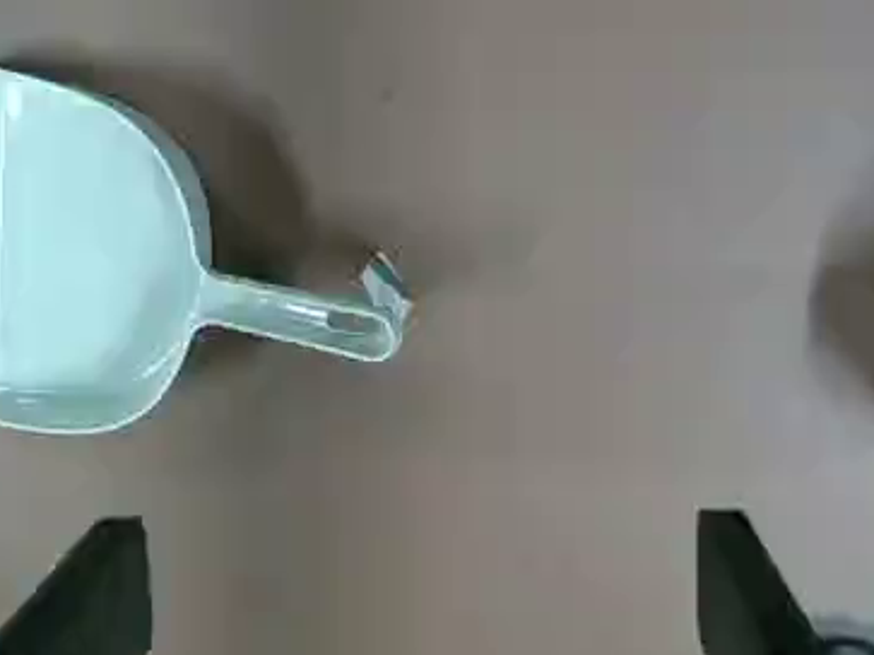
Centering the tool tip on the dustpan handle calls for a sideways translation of 8.1 centimeters to the left.
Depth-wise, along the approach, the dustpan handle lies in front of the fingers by 40.8 centimeters.
